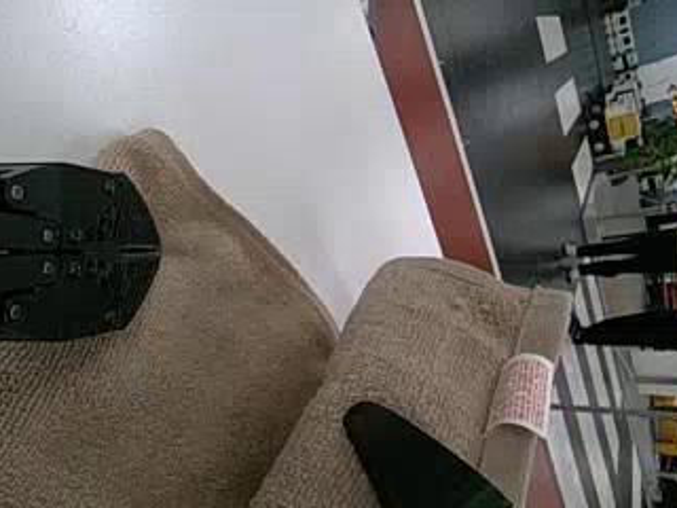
Operator: Tell me the distance from the viewpoint to the surface at (419, 47). I need it in m.
Robot: 2.60 m
Operator: How far into the scene is the surface at (663, 390), counting from the camera, in m?
Robot: 6.36 m
Operator: how far away is the surface at (559, 168) from the camera in this shot
I need it in m.
Robot: 5.46 m
Operator: Of the surface at (597, 269) and the surface at (561, 83), which has the smaller depth?
Robot: the surface at (597, 269)
Operator: What's the range from the camera to the surface at (527, 138), in m?
Robot: 4.42 m
Operator: What is the distance between the camera and the surface at (553, 187), in m?
Robot: 5.03 m
Operator: Next, the distance between the surface at (553, 187) and the surface at (419, 47). I need it in m.
Robot: 3.08 m
